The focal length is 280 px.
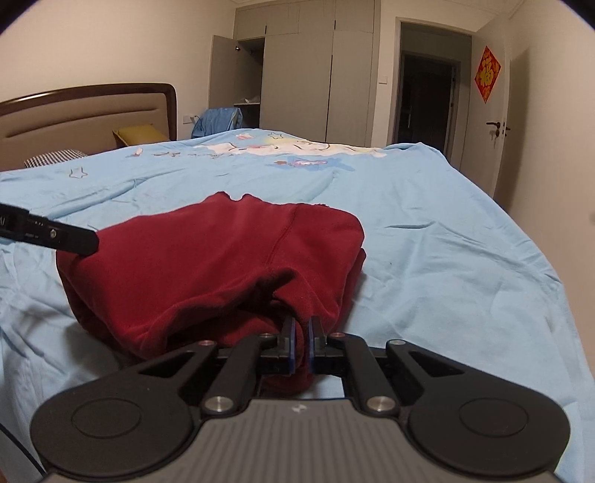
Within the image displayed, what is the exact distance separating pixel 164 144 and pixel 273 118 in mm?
1979

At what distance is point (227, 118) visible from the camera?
2.565 m

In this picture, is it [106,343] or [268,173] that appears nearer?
[106,343]

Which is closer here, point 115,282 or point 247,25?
point 115,282

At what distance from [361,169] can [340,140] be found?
223.5cm

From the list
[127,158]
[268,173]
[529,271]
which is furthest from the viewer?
[127,158]

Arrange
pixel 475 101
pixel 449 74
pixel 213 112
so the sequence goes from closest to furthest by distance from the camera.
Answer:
pixel 475 101 < pixel 213 112 < pixel 449 74

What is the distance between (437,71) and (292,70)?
93.55 inches

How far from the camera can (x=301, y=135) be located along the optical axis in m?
2.852

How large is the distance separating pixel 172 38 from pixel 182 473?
314.3cm

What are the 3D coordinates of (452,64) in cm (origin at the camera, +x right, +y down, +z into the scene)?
(225.8, -286.5, 285.5)

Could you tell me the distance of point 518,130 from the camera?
5.432 feet

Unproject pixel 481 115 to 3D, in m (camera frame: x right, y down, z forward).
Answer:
(1.602, -1.261, 1.798)

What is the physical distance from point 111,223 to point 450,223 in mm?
580

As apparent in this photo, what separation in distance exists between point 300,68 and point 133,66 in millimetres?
1759

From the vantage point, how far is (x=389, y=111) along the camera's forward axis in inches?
96.37

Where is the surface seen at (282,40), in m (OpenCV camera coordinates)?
(-0.202, -2.491, 2.419)

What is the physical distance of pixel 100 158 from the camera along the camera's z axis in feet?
2.892

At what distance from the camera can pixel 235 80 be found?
2.918 metres

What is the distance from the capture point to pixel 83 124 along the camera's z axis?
128.3 centimetres

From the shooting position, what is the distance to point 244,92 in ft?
10.292

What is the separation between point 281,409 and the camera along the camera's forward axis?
0.057 metres
